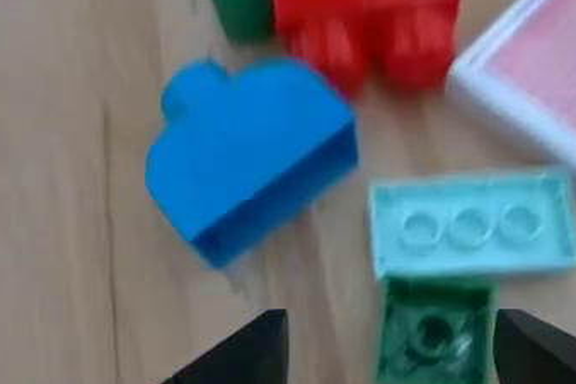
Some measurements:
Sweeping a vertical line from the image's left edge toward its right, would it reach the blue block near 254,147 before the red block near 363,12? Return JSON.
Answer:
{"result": "yes"}
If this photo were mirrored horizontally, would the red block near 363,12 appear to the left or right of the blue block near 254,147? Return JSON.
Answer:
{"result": "left"}
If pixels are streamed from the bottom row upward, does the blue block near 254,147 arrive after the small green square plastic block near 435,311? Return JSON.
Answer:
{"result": "yes"}
